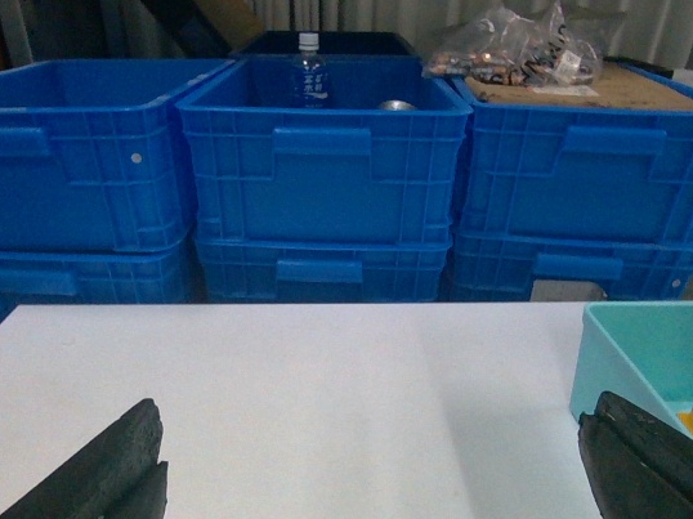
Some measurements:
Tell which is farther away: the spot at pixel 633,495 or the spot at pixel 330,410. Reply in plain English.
Of the two, the spot at pixel 633,495 and the spot at pixel 330,410, the farther is the spot at pixel 330,410.
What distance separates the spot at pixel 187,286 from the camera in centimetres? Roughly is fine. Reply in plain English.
The spot at pixel 187,286 has a depth from the camera of 64cm.
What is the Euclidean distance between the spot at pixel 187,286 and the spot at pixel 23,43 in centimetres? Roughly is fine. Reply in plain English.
A string stretched from the spot at pixel 187,286 to the spot at pixel 23,43 would measure 59cm.
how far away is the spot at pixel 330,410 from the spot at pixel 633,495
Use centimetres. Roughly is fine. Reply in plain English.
The spot at pixel 330,410 lies at a distance from the spot at pixel 633,495 of about 38cm.
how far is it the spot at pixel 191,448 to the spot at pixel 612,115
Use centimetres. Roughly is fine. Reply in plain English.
Going straight from the spot at pixel 191,448 to the spot at pixel 612,115 covers 55cm.
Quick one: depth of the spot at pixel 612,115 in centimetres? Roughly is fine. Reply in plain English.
The distance between the camera and the spot at pixel 612,115 comes out to 58cm.
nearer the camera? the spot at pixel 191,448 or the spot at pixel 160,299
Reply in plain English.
In the depth comparison of the spot at pixel 191,448 and the spot at pixel 160,299, the closer one is the spot at pixel 191,448.
